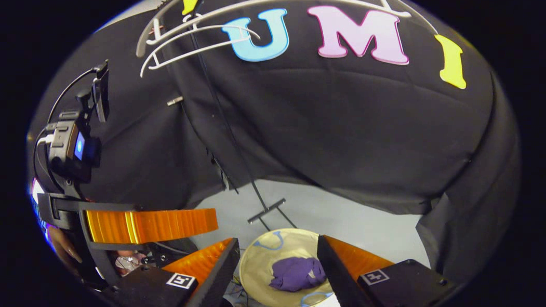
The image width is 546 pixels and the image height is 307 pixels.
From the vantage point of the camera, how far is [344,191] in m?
0.880

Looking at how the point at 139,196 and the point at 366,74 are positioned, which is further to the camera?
the point at 139,196

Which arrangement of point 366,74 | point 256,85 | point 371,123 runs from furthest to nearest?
point 256,85 > point 371,123 > point 366,74

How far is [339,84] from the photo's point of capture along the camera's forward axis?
55.7 centimetres

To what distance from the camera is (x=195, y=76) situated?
0.772 m

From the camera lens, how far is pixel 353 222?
70.8cm

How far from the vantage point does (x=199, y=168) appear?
1.109m

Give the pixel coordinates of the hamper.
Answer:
(257, 271)

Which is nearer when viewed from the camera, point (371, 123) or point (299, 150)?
point (371, 123)

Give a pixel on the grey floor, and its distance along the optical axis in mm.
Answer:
(367, 225), 668 mm

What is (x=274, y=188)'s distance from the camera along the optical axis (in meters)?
1.038

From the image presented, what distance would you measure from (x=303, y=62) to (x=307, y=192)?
77.9 centimetres

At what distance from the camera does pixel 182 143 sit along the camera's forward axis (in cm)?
95.8

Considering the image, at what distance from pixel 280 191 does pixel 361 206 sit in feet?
1.631

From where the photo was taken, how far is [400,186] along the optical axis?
70.9 centimetres

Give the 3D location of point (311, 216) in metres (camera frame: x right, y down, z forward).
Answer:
(0.210, 0.380, 0.814)

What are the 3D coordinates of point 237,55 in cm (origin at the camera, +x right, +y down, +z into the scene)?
(-15.9, -51.1, 61.8)

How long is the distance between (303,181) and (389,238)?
0.644m

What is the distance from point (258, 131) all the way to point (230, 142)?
25.7 centimetres
